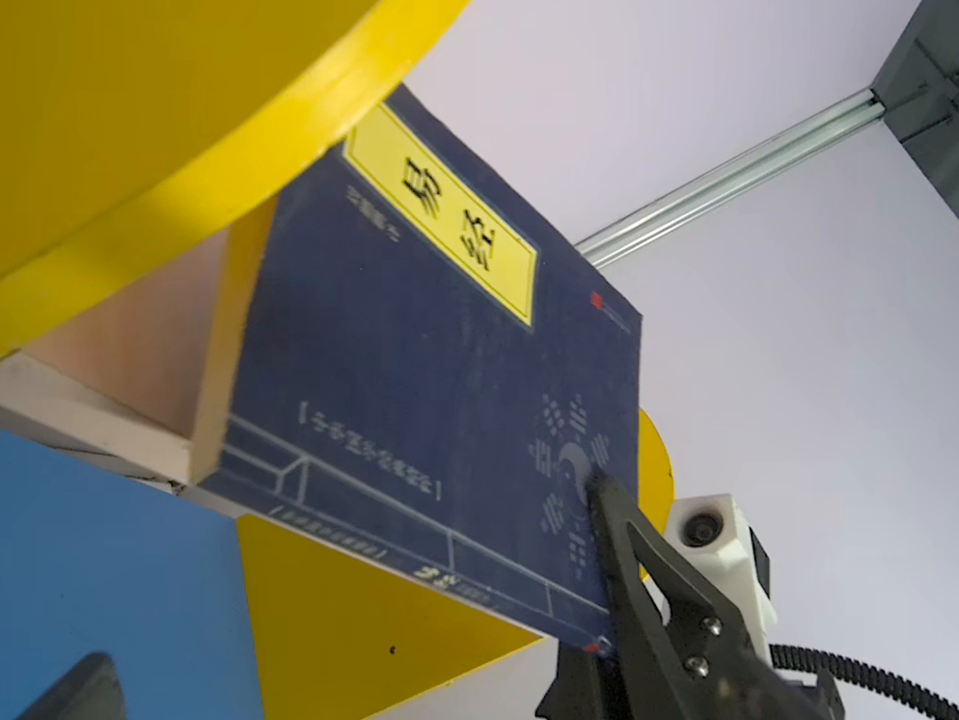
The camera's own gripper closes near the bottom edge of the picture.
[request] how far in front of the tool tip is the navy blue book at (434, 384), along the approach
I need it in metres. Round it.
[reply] 0.09 m
